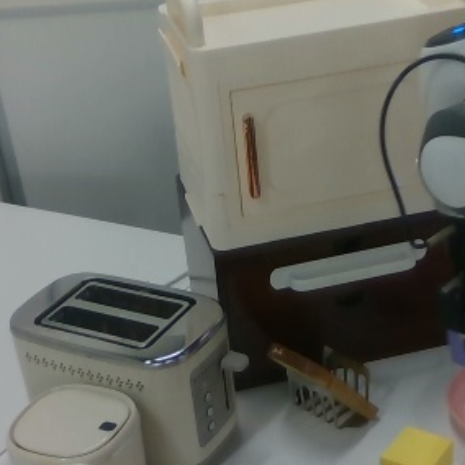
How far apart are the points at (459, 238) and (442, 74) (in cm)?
17.9
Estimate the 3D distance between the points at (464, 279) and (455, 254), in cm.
2.7
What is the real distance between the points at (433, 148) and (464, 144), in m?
0.033
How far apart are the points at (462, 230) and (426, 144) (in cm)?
17.6
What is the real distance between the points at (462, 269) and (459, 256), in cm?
1.6
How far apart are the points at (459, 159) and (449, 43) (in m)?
0.143
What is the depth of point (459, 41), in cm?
91.7
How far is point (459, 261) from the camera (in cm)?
105.0
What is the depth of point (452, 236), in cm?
104.1
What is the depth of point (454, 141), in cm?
84.4
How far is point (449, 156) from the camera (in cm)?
84.9
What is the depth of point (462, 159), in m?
0.842
